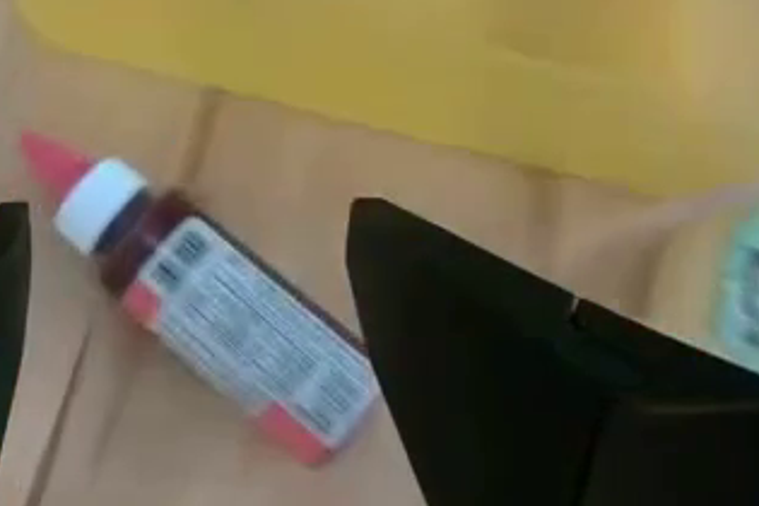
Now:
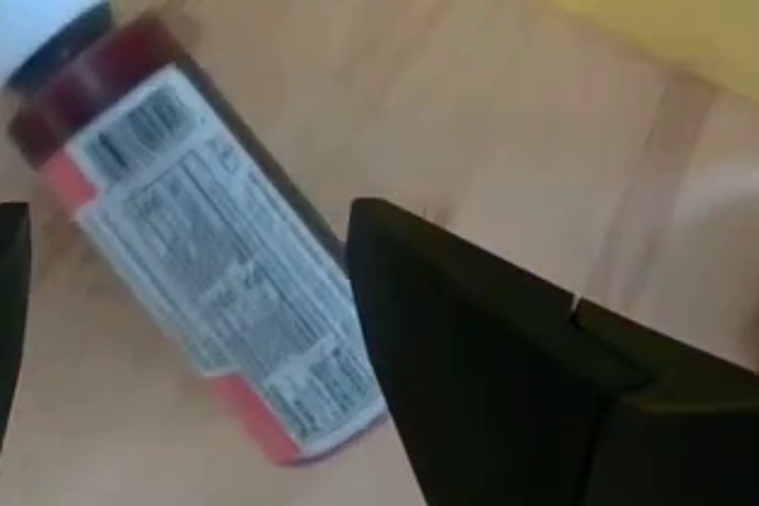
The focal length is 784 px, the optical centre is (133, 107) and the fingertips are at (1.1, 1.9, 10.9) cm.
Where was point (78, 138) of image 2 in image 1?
[144, 270]
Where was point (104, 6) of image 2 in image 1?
[144, 190]
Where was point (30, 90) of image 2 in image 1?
[108, 251]
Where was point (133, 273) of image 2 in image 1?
[194, 349]
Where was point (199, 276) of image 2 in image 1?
[235, 339]
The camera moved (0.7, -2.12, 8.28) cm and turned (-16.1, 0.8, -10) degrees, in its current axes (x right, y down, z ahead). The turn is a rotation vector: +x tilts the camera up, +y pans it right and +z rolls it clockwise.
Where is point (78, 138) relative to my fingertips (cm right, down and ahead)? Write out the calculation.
Same point in image 1: (144, 270)
Lens distortion: small
Without the rotation = (144, 270) rotated by (16.1, -0.8, 10) degrees = (124, 47)
Shift in y = 47 - 138 = -91 px
Pixels from centre = 47 - 107 = -60 px
Depth = (focal length * move down - pixels from centre * move ahead) / shift = (784 * (-2.12) - (-60) * 8.28) / (-91) = (-1662.08 - (-496.8)) / (-91) = -1165.28 / (-91) = 12.8 cm
Right of the camera = (x - centre x) * depth / focal length = (78 - 133) * 12.8 / 784 = -0.9 cm
Down from the camera = (y - centre y) * depth / focal length = (138 - 107) * 12.8 / 784 = 0.5 cm
From the fingertips = (right, down, depth) - fingertips = (-0.9, 0.5, 12.8) - (1.1, 1.9, 10.9) = (-2.0, -1.4, 1.9) cm
If I closed now, would that point be between the fingertips? no
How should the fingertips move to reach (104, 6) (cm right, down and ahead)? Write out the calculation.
Same point in image 1: (144, 190)
Lens distortion: small
Without the rotation = (144, 190) rotated by (16.1, -0.8, 10) degrees = (138, -31)
Shift in y = -31 - 6 = -37 px
Pixels from centre = -31 - 107 = -138 px
Depth = (focal length * move down - pixels from centre * move ahead) / shift = (784 * (-2.12) - (-138) * 8.28) / (-37) = (-1662.08 - (-1142.64)) / (-37) = -519.44 / (-37) = 14.0 cm
Right of the camera = (x - centre x) * depth / focal length = (104 - 133) * 14.0 / 784 = -0.5 cm
Down from the camera = (y - centre y) * depth / focal length = (6 - 107) * 14.0 / 784 = -1.8 cm
From the fingertips = (right, down, depth) - fingertips = (-0.5, -1.8, 14.0) - (1.1, 1.9, 10.9) = (-1.6, -3.7, 3.1) cm
If I closed now, would that point be between the fingertips? no
